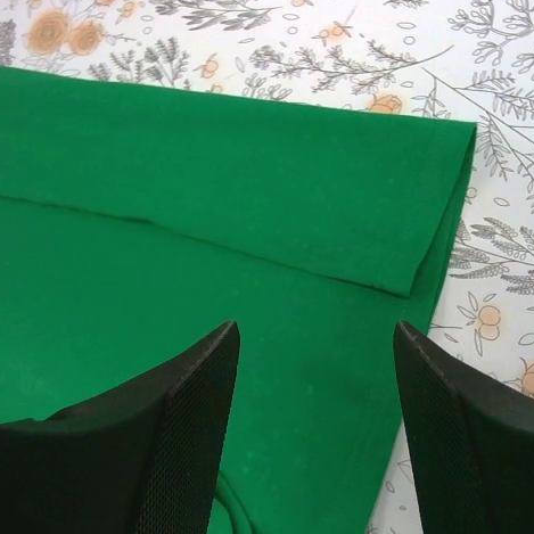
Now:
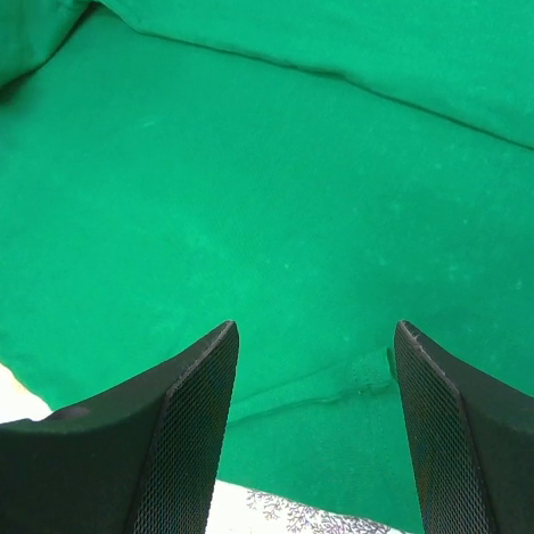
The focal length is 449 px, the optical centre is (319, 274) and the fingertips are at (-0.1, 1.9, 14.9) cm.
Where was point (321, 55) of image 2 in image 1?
[130, 204]
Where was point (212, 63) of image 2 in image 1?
[36, 215]
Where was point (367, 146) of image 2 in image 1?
[176, 281]
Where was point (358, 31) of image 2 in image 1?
[159, 182]
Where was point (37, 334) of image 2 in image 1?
out of view
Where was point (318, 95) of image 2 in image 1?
[131, 239]
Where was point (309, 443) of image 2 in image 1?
out of view
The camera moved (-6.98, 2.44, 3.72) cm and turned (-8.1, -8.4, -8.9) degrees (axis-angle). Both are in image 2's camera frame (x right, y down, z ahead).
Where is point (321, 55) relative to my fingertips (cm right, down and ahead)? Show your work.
Match in image 1: (130, 204)
Lens distortion: small
With the camera's turn undone = (130, 204) rotated by (8.1, 8.4, 8.9) degrees = (216, 119)
Disparity in x = 216 - 321 = -105 px
Pixels from centre = 216 - 319 = -103 px
Depth = (focal length * move right - pixels from centre * move ahead) / disparity = (449 * (-6.98) - (-103) * 3.72) / (-105) = (-3134.02 - (-383.16)) / (-105) = -2750.86 / (-105) = 26.2 cm
Right of the camera = (x - centre x) * depth / focal length = (321 - 319) * 26.2 / 449 = 0.1 cm
Down from the camera = (y - centre y) * depth / focal length = (55 - 274) * 26.2 / 449 = -12.8 cm
From the fingertips = (right, down, depth) - fingertips = (0.1, -12.8, 26.2) - (-0.1, 1.9, 14.9) = (0.2, -14.7, 11.3) cm
Between the fingers? no
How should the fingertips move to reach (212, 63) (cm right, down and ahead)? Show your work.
Match in image 1: (36, 215)
Lens distortion: small
With the camera's turn undone = (36, 215) rotated by (8.1, 8.4, 8.9) degrees = (129, 119)
Disparity in x = 129 - 212 = -83 px
Pixels from centre = 129 - 319 = -190 px
Depth = (focal length * move right - pixels from centre * move ahead) / disparity = (449 * (-6.98) - (-190) * 3.72) / (-83) = (-3134.02 - (-706.8)) / (-83) = -2427.22 / (-83) = 29.2 cm
Right of the camera ~ -7.0 cm
Down from the camera ~ -13.9 cm
From the fingertips = (right, down, depth) - fingertips = (-7.0, -13.9, 29.2) - (-0.1, 1.9, 14.9) = (-6.9, -15.8, 14.3) cm
Between the fingers? no
